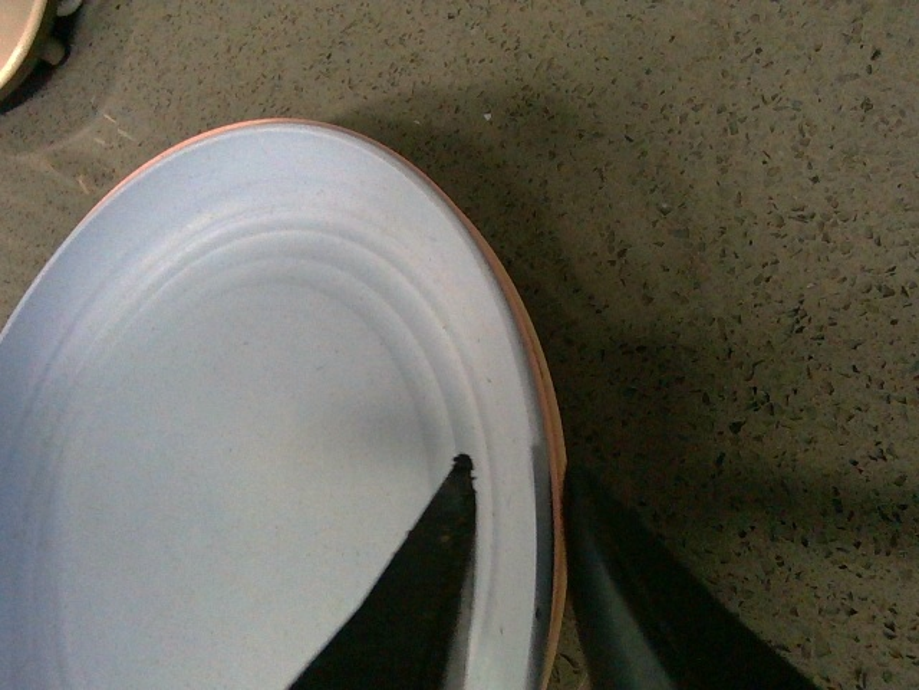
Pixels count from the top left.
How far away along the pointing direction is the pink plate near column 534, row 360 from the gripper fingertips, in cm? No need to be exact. About 2 cm
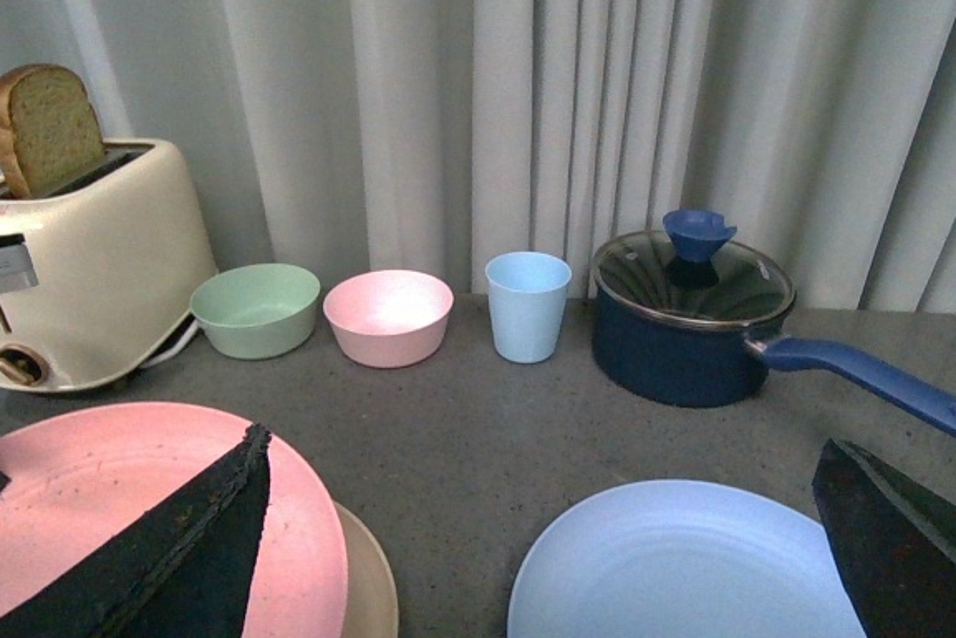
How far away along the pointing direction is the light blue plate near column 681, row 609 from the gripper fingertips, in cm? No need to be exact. About 16 cm
